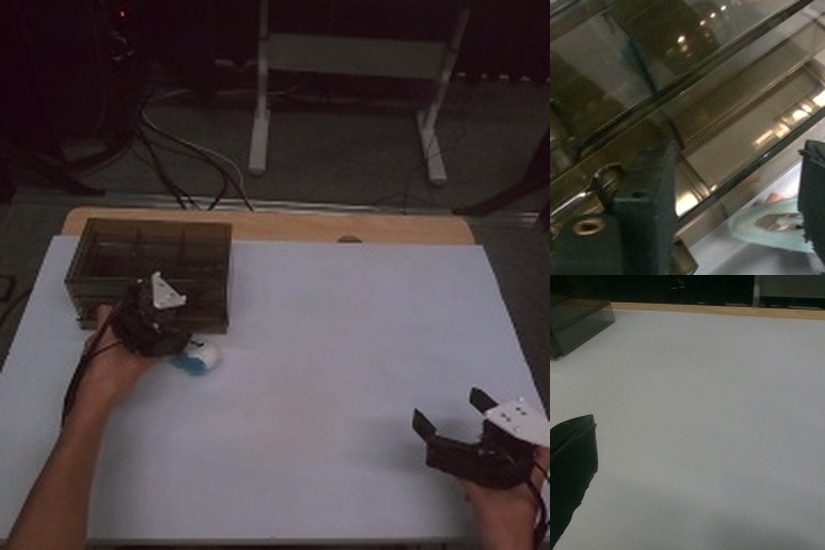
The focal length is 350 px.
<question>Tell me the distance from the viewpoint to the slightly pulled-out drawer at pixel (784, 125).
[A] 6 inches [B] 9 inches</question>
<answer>[A]</answer>
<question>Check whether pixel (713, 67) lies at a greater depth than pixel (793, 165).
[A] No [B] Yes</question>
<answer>[A]</answer>
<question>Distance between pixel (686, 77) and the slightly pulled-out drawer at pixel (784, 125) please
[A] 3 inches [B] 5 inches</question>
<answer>[A]</answer>
